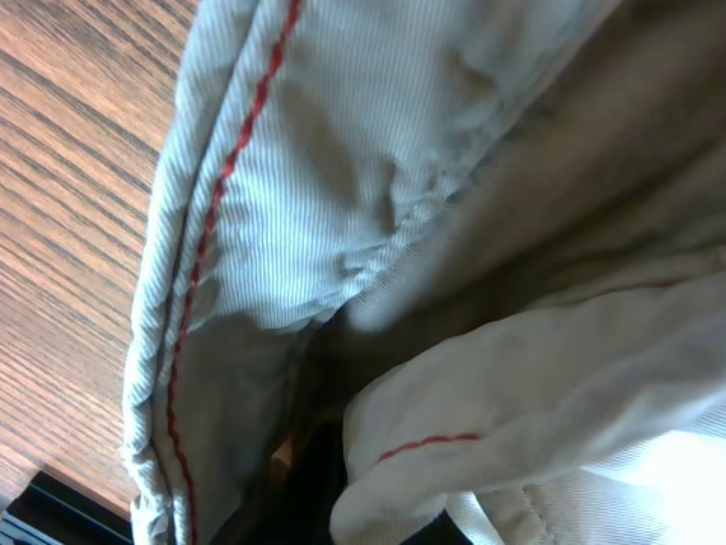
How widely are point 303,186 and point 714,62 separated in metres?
0.063

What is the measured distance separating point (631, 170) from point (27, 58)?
11.3 cm

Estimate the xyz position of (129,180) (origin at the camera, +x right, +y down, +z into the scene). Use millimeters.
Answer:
(-51, -20, 106)

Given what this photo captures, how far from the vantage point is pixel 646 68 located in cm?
6.9

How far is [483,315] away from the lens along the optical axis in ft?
0.331

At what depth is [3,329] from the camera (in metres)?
0.155

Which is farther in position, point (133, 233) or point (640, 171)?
point (133, 233)

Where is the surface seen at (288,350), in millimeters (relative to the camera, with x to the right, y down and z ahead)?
(-16, 17, 106)

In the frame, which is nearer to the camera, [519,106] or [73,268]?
[519,106]

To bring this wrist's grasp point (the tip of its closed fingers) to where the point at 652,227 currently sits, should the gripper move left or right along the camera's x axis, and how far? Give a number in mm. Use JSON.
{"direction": "right", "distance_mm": 51}

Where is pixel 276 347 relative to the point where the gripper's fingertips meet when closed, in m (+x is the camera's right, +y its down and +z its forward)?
(-0.017, -0.018, 0.009)

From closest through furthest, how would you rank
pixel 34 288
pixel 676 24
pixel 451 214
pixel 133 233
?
pixel 676 24 < pixel 451 214 < pixel 133 233 < pixel 34 288

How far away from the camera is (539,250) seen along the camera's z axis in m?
0.090

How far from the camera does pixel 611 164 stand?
7.9 cm

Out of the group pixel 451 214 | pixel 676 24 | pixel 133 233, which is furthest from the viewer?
pixel 133 233

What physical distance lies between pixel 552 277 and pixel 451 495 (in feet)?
0.147

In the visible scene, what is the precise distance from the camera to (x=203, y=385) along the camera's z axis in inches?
3.84

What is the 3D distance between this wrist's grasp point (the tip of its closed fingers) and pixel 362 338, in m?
0.024

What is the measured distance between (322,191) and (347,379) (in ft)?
0.161

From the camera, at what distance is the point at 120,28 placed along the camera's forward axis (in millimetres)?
86

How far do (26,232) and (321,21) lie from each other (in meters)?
0.100

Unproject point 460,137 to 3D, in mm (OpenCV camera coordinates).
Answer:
(16, -22, 79)

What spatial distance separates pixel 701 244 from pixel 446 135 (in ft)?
0.156

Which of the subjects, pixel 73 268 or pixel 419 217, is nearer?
pixel 419 217

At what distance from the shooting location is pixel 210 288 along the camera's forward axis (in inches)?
3.47

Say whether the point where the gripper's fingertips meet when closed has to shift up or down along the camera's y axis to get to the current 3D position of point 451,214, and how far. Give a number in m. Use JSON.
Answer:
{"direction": "up", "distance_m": 0.044}

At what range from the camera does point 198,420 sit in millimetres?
99
